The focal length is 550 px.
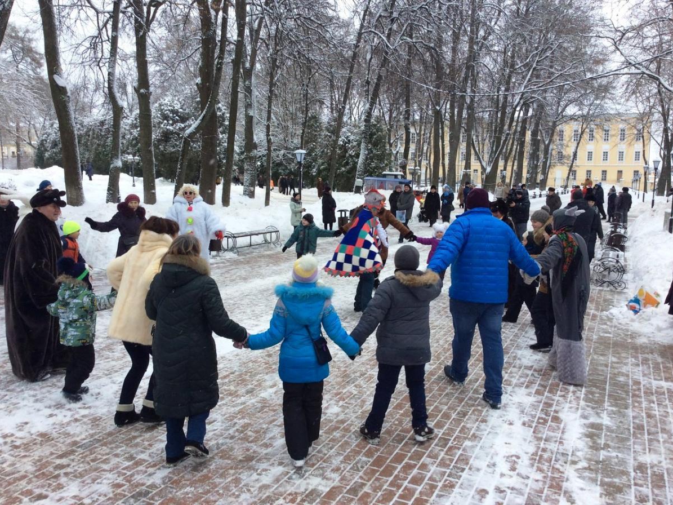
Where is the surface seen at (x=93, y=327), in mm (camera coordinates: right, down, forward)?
(-2177, 673, 4888)

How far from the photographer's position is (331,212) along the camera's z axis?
718 inches

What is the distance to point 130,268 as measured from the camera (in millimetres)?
4349

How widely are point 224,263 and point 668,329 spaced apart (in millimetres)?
9030

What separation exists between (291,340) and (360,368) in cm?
241

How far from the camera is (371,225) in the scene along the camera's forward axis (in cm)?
790

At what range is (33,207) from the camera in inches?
210

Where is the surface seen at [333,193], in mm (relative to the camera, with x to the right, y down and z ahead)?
(-142, -2982, 27672)

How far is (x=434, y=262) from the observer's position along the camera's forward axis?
4.63 meters

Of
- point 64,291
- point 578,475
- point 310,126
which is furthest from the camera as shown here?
point 310,126

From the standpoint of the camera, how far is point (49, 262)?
5.34 m

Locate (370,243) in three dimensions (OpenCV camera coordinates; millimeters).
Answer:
(486, -123, 7726)

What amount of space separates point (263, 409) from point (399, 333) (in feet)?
5.28

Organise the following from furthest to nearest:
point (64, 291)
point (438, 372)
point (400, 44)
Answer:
point (400, 44), point (438, 372), point (64, 291)

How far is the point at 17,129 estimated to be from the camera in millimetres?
33385

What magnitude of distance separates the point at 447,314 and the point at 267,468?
5.24m

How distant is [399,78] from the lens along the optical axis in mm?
25061

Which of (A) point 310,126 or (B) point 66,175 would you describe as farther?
(A) point 310,126

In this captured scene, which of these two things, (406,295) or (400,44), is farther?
(400,44)

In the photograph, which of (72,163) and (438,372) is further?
(72,163)

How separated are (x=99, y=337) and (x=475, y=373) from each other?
15.2 ft

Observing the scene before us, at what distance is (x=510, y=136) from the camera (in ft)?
117

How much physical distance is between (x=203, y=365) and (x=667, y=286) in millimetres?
8212
